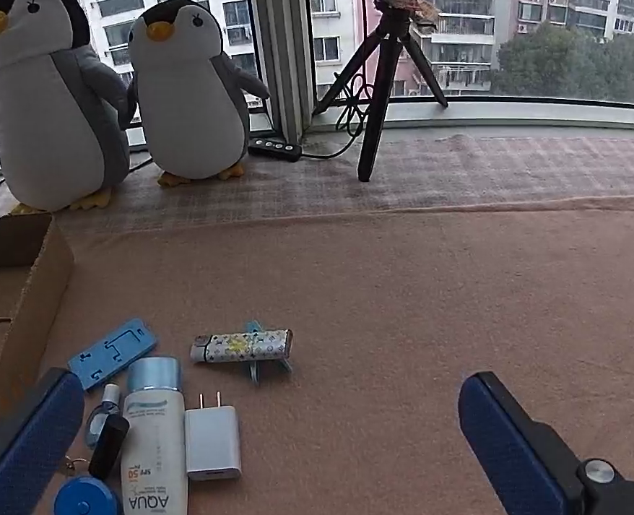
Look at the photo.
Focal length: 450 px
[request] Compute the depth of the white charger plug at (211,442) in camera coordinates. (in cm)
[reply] Approximately 27.2 centimeters.
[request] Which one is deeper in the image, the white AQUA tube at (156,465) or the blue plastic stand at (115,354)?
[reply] The blue plastic stand is deeper.
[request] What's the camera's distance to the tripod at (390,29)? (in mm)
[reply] Depth: 437 millimeters.
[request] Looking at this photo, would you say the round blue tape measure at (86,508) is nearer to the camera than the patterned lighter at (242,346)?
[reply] yes
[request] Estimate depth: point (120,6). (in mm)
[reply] Maybe 472 millimeters.
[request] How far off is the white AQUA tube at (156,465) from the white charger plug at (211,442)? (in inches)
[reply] Around 1.6 inches.
